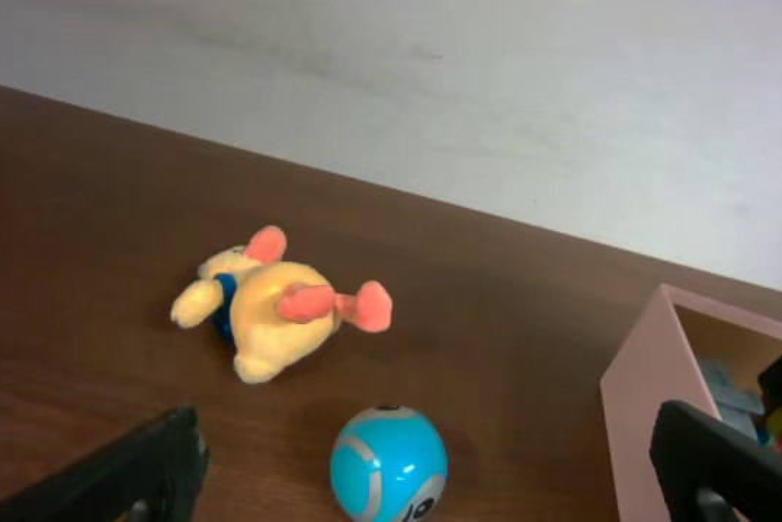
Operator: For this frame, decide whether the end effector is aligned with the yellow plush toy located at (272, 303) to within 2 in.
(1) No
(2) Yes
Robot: 1
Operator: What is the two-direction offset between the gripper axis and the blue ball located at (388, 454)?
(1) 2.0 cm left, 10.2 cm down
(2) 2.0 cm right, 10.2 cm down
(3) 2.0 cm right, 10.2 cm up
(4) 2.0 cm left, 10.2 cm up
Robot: 1
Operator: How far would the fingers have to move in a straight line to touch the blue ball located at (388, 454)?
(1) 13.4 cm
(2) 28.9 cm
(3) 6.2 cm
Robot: 1
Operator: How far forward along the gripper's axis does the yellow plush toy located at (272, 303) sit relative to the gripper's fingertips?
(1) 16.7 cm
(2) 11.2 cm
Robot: 1
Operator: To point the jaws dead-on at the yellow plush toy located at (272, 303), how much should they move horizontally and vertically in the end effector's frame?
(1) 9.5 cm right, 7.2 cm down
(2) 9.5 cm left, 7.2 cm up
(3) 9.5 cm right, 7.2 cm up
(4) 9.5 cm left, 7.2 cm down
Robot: 4
